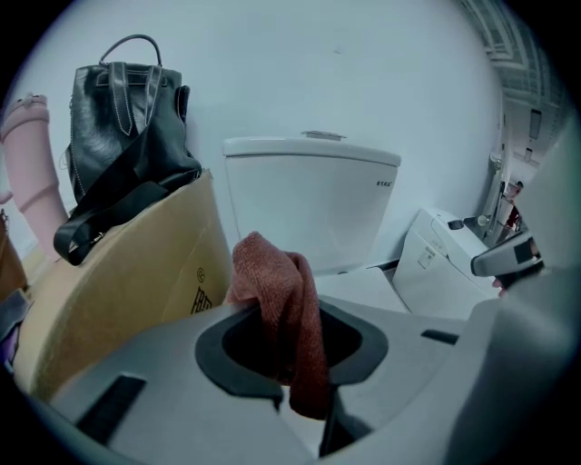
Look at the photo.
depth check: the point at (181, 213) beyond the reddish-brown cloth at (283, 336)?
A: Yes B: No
A: Yes

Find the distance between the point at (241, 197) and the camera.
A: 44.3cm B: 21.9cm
B: 21.9cm

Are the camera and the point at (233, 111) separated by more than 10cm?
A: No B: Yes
B: Yes

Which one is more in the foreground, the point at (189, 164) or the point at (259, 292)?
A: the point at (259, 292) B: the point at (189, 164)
A: the point at (259, 292)

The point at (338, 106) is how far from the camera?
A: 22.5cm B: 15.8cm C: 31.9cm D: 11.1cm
C: 31.9cm

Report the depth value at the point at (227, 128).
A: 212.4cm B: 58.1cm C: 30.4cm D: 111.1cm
C: 30.4cm

